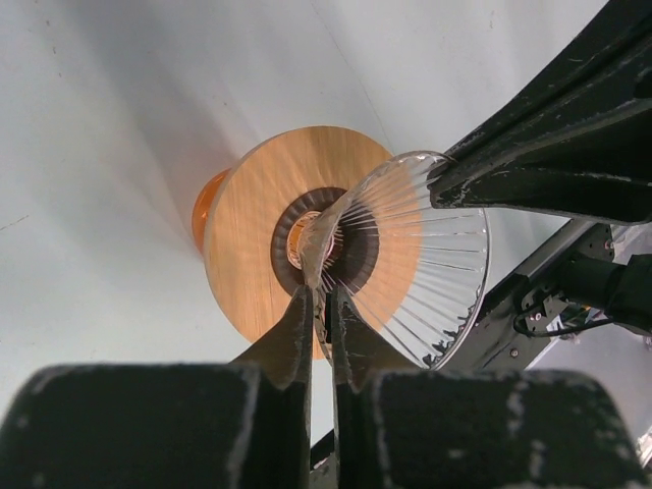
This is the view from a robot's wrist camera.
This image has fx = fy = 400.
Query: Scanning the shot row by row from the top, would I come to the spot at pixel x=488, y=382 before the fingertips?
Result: no
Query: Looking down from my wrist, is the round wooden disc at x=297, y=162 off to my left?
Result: yes
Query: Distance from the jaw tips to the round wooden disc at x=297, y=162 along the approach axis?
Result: 2.7 in
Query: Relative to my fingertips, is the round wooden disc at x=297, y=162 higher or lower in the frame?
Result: higher
